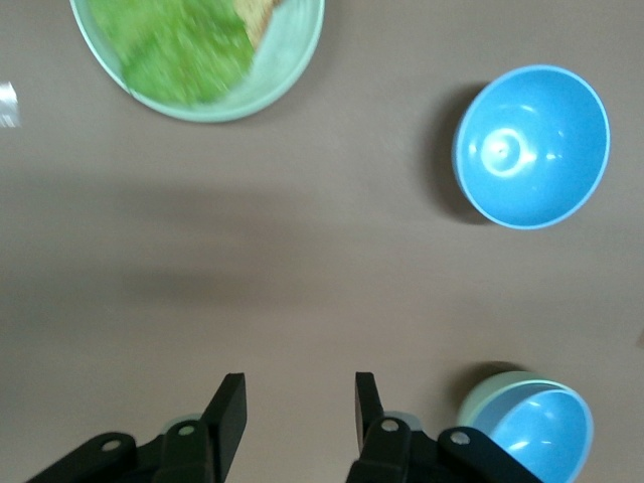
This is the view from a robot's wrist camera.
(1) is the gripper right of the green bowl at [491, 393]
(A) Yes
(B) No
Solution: (B) No
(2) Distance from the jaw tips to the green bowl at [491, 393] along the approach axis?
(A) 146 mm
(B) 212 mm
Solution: (B) 212 mm
